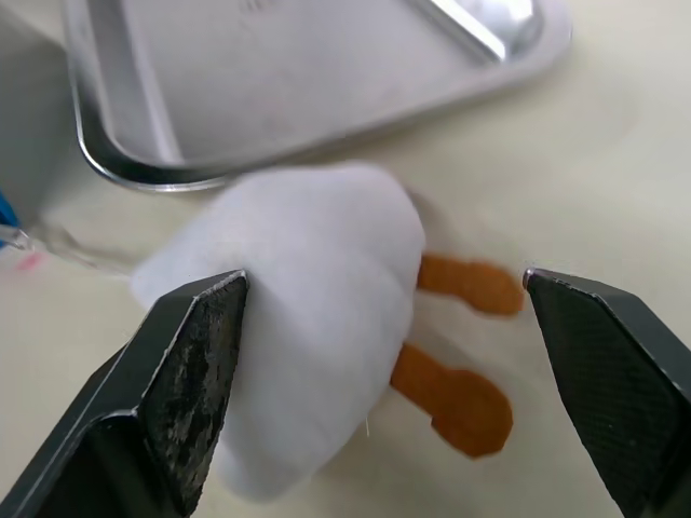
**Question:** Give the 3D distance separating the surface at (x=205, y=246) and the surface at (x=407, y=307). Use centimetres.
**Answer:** 5.3 cm.

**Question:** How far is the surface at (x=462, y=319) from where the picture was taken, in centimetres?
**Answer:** 12.8 cm.

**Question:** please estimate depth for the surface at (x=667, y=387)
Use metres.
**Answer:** 0.058 m.

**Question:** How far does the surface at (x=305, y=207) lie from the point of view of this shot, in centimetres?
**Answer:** 10.6 cm.

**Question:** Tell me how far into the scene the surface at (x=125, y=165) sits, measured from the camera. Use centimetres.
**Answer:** 15.5 cm.

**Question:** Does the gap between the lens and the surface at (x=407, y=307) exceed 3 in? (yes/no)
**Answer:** Yes.

